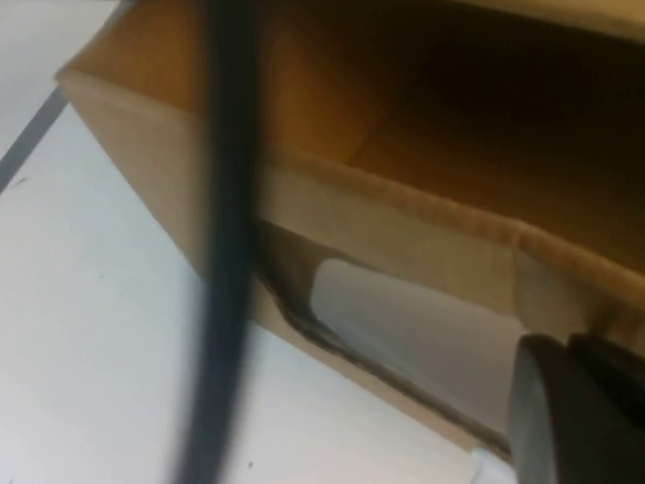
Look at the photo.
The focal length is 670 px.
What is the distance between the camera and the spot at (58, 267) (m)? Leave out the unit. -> 0.554
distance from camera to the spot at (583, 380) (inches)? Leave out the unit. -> 3.7
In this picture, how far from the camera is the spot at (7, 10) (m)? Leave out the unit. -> 0.838
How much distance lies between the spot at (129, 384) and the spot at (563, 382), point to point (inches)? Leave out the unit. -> 16.5
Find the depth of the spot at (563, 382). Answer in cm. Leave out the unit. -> 9.5
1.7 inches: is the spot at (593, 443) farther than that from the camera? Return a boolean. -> true
